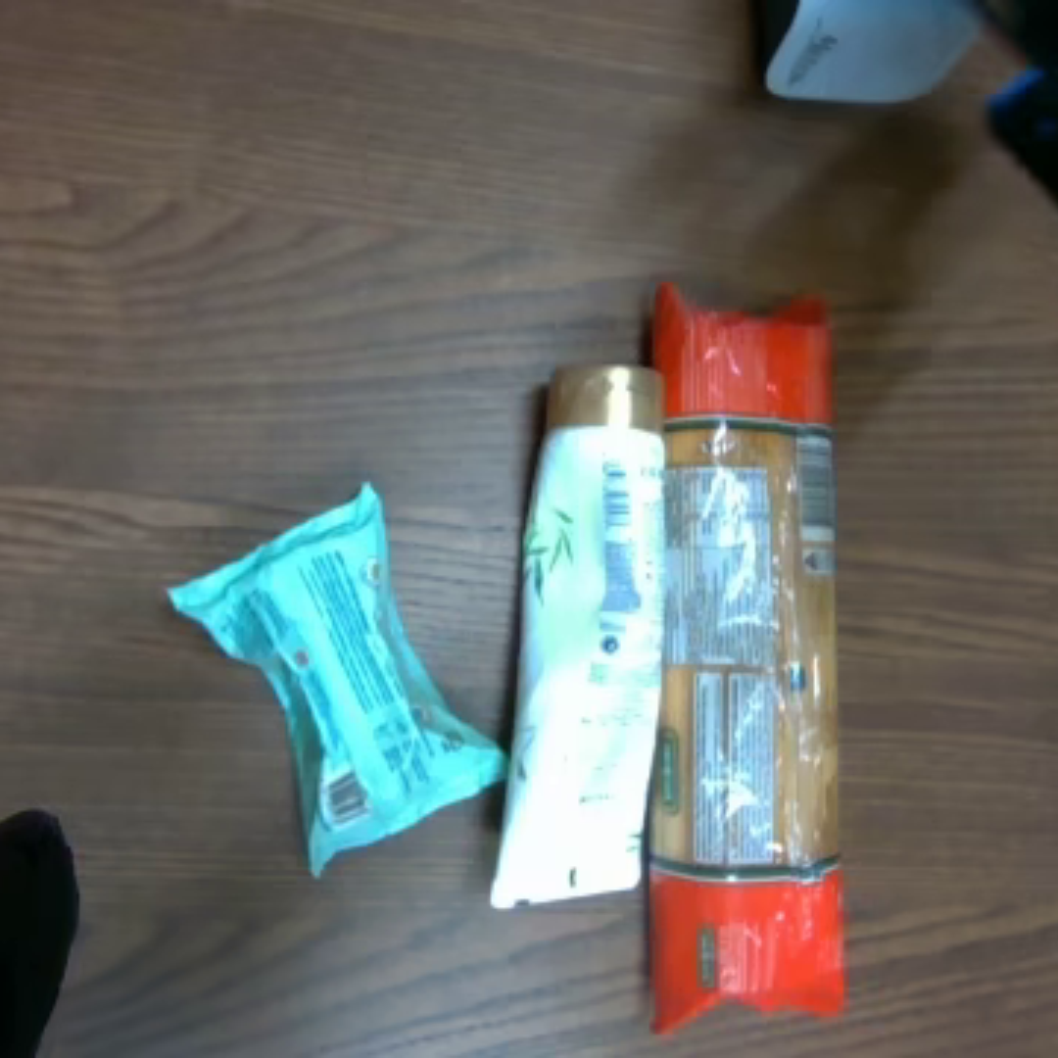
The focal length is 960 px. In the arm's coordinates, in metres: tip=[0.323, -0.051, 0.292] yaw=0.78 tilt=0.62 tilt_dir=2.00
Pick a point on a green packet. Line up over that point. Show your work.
Green packet: at (298, 606)
Spot straight below the gripper: (382, 704)
Gap right in the image ≈ -0.032 m
Gap up in the image ≈ 0.036 m
Image right, in the arm's axes = (cos(yaw), sin(yaw)) = (cos(0.78), sin(0.78)) = (0.711, 0.703)
Image up, in the arm's axes = (-sin(yaw), cos(yaw)) = (-0.703, 0.711)
Move = gap right · image right + gap up · image up = -0.032 · (0.711, 0.703) + 0.036 · (-0.703, 0.711) = (-0.048, 0.003) m
New position = tip + move = (0.323, -0.051) + (-0.048, 0.003) = (0.275, -0.048) m
Distance to move = √((-0.048)² + 0.003²) = 0.048 m
Already lined up (within 0.02 m)? 0.048 ≥ 0.02, so no
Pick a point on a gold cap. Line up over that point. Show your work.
Gold cap: at (598, 395)
Spot straight below the gripper: (382, 704)
Gap right in the image ≈ 0.078 m
Gap up in the image ≈ 0.120 m
Image right, in the arm's axes = (cos(yaw), sin(yaw)) = (cos(0.78), sin(0.78)) = (0.711, 0.703)
Image up, in the arm's axes = (-sin(yaw), cos(yaw)) = (-0.703, 0.711)
Move = gap right · image right + gap up · image up = 0.078 · (0.711, 0.703) + 0.120 · (-0.703, 0.711) = (-0.029, 0.140) m
New position = tip + move = (0.323, -0.051) + (-0.029, 0.140) = (0.294, 0.089) m
Distance to move = √((-0.029)² + 0.140²) = 0.143 m
Already lined up (within 0.02 m)? 0.143 ≥ 0.02, so no
